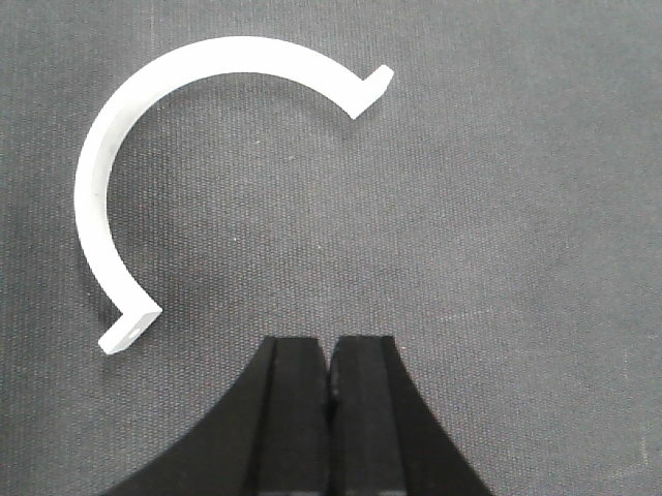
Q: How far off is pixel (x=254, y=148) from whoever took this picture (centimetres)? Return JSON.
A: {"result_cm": 28.1}
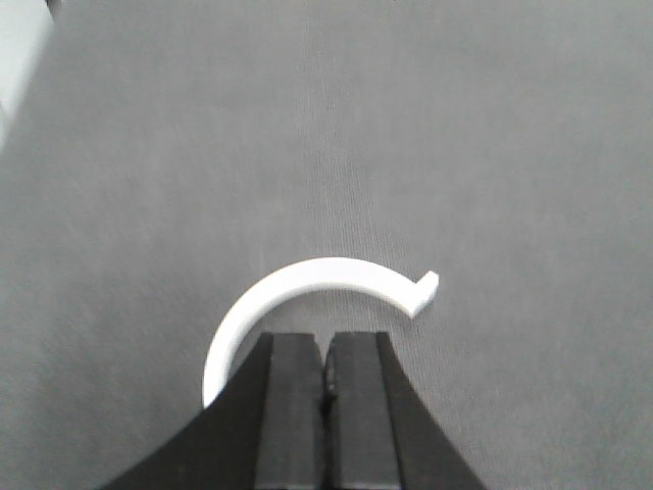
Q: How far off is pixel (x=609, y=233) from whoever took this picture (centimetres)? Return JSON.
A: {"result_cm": 40.1}
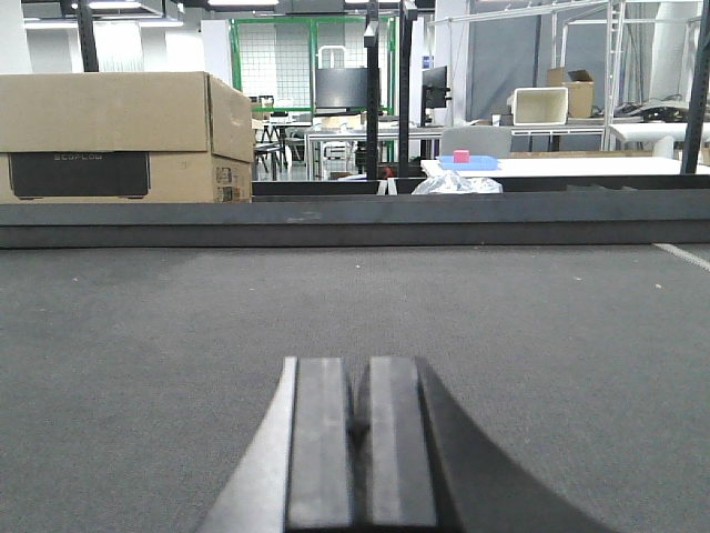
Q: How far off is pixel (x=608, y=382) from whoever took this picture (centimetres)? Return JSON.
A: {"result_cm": 48.5}
